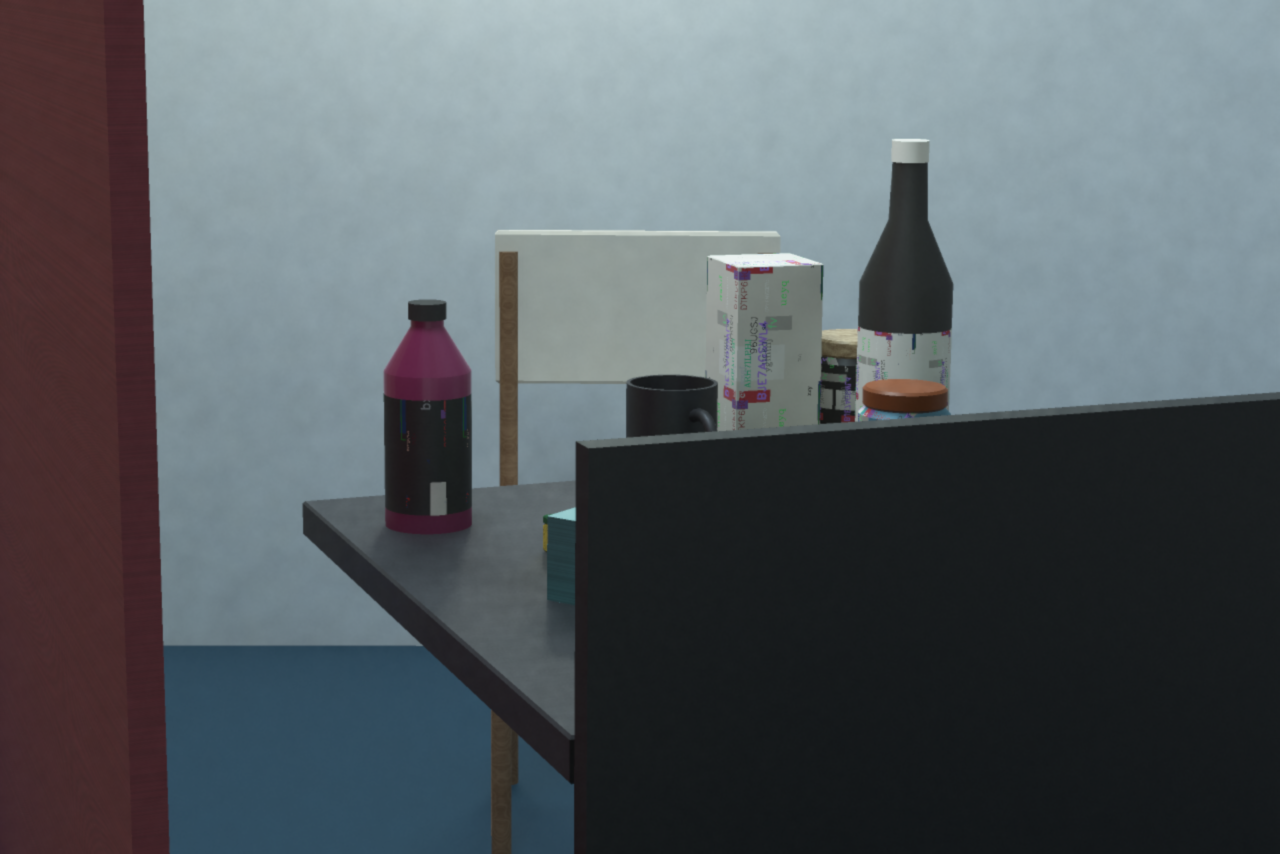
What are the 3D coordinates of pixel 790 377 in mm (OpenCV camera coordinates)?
(124, -41, 1945)

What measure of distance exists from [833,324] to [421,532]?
2476 mm

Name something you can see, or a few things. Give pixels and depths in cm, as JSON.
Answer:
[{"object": "bottle", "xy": [428, 428], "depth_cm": 182.3}]

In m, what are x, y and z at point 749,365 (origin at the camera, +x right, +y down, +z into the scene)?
(0.090, -0.050, 1.932)

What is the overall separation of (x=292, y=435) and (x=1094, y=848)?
2.960 m

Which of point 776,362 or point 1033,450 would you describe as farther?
point 776,362

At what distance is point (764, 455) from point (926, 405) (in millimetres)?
406

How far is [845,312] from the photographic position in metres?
4.242

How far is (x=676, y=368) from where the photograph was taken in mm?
3509

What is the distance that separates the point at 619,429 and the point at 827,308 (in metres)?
0.434

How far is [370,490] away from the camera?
4282 millimetres

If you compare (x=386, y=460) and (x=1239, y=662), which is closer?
(x=1239, y=662)

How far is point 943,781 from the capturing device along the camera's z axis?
1.401 meters

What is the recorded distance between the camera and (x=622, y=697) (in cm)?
131.1

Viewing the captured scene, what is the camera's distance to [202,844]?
336.2 cm

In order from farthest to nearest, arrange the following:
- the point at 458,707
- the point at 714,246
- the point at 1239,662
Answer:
the point at 458,707 → the point at 714,246 → the point at 1239,662

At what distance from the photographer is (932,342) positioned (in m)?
1.890

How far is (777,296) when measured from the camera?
75.91 inches
